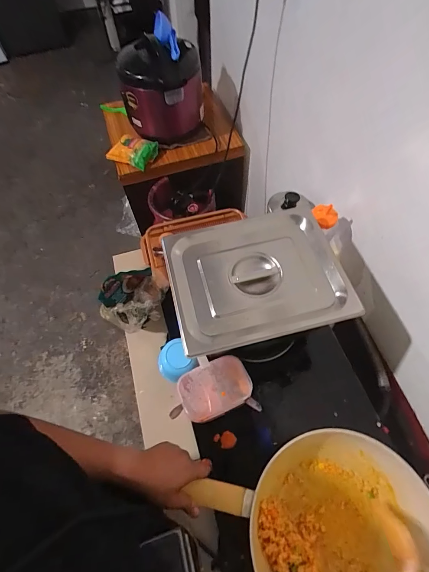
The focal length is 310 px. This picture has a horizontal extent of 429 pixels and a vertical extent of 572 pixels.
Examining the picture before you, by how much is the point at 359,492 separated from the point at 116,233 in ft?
5.25

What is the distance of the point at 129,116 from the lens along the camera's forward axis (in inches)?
47.16

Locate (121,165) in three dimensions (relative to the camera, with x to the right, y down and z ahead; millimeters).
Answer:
(-364, -471, 1220)

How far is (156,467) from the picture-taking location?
444 mm

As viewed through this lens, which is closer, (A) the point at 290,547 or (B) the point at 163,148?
(A) the point at 290,547

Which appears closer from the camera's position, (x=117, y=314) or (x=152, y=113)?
(x=117, y=314)

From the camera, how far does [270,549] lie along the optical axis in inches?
18.86

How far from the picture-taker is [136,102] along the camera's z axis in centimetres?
110.0

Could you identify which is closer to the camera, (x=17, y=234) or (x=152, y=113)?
(x=152, y=113)

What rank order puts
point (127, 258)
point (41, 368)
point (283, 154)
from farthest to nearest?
point (41, 368) > point (283, 154) > point (127, 258)

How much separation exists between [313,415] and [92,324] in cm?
114.6

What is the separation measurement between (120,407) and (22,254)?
1032mm

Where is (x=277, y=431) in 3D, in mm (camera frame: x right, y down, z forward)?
(128, 296, 637)

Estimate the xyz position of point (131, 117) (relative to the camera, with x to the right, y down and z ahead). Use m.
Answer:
(-0.316, -0.647, 1.199)

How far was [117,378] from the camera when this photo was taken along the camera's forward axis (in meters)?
1.37

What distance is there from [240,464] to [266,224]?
49.0 centimetres

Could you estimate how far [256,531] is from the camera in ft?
1.61

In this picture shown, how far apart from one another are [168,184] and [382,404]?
96.7 centimetres

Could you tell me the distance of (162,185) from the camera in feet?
3.86

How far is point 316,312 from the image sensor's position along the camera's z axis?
1.856 ft

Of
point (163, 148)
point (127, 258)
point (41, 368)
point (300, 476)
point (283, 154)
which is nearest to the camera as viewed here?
point (300, 476)

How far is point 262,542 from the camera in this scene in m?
0.48

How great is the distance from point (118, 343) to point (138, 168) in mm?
769
